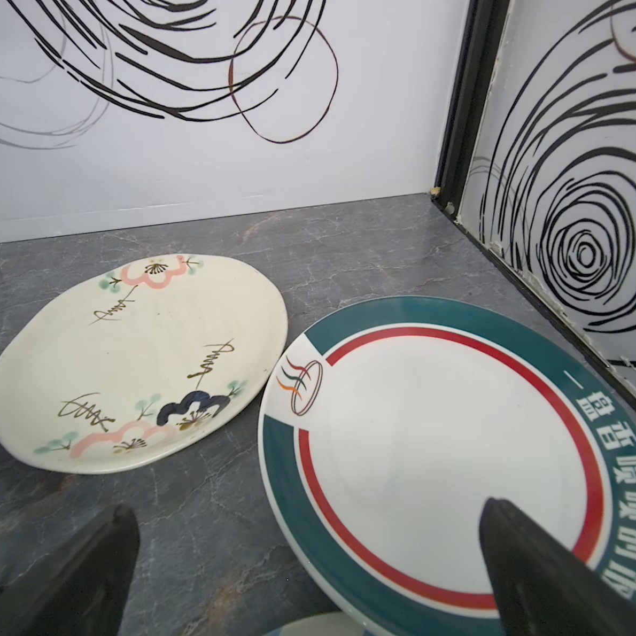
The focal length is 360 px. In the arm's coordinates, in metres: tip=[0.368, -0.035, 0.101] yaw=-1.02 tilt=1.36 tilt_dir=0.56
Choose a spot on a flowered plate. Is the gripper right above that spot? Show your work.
Flowered plate: pixel (138, 373)
Spot straight below the gripper: (314, 622)
Error right in the picture ≈ -0.118 m
Error up in the picture ≈ 0.130 m
Picture right, in the arm's axes = (cos(yaw), sin(yaw)) = (cos(-1.02), sin(-1.02)) = (0.523, -0.852)
Picture up, in the arm's axes = (-sin(yaw), cos(yaw)) = (0.852, 0.523)
Move = error right · picture right + error up · picture up = -0.118 · (0.523, -0.852) + 0.130 · (0.852, 0.523) = (0.049, 0.169) m
Target = tip + move = (0.368, -0.035) + (0.049, 0.169) = (0.417, 0.134) m
Distance to move = √(0.049² + 0.169²) = 0.176 m
Lined up (within 0.02 m)? 0.176 ≥ 0.02, so no
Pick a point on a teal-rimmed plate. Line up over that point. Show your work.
Teal-rimmed plate: pixel (416, 440)
Spot straight below the gripper: (314, 622)
Error right in the picture ≈ 0.060 m
Error up in the picture ≈ 0.075 m
Picture right, in the arm's axes = (cos(yaw), sin(yaw)) = (cos(-1.02), sin(-1.02)) = (0.523, -0.852)
Picture up, in the arm's axes = (-sin(yaw), cos(yaw)) = (0.852, 0.523)
Move = error right · picture right + error up · picture up = 0.060 · (0.523, -0.852) + 0.075 · (0.852, 0.523) = (0.095, -0.012) m
Target = tip + move = (0.368, -0.035) + (0.095, -0.012) = (0.463, -0.047) m
Distance to move = √(0.095² + (-0.012)²) = 0.096 m
Lined up already (within 0.02 m)? 0.096 ≥ 0.02, so no
